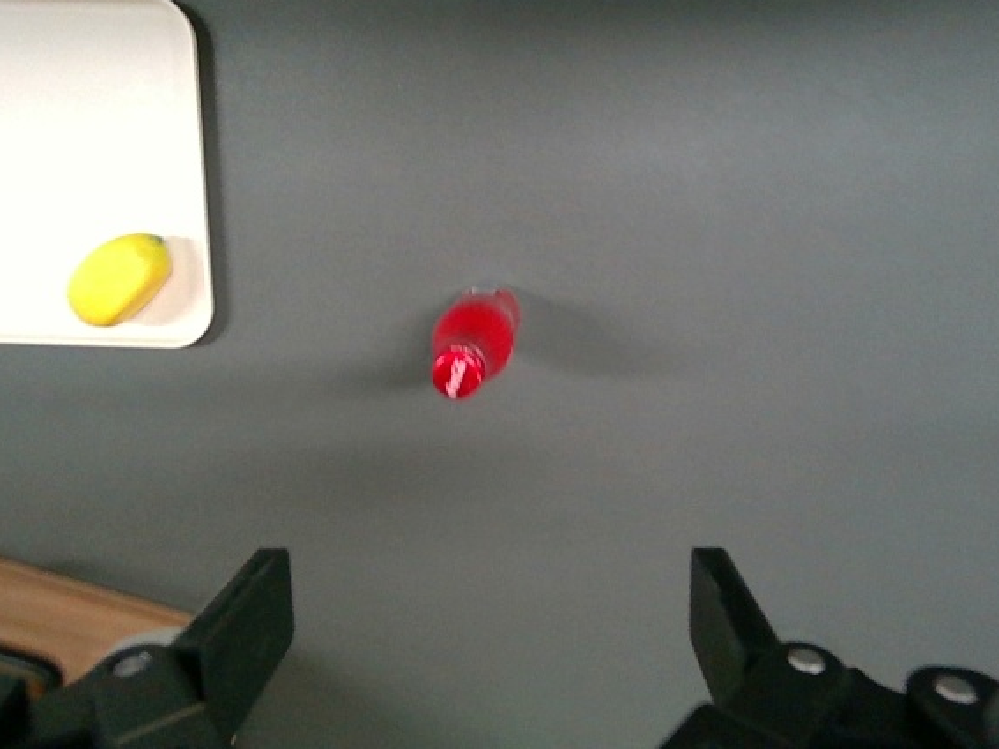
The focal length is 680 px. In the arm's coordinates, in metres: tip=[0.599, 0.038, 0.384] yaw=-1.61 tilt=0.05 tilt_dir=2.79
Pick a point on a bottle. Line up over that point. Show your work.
Bottle: pixel (473, 335)
Spot straight below the gripper: (524, 306)
Gap right in the picture ≈ -0.025 m
Gap up in the picture ≈ 0.006 m (as if seen from straight overhead; perspective puts the point's pixel below the landing spot)
Picture right, in the arm's axes = (cos(yaw), sin(yaw)) = (cos(-1.61), sin(-1.61)) = (-0.039, -0.999)
Picture up, in the arm's axes = (-sin(yaw), cos(yaw)) = (0.999, -0.039)
Move = gap right × picture right + gap up × picture up = -0.025 × (-0.039, -0.999) + 0.006 × (0.999, -0.039) = (0.007, 0.025) m
Target = tip + move = (0.599, 0.038) + (0.007, 0.025) = (0.606, 0.063) m
Distance to move = √(0.007² + 0.025²) = 0.026 m
Lined up before the move (within 0.02 m)? 0.026 ≥ 0.02, so no
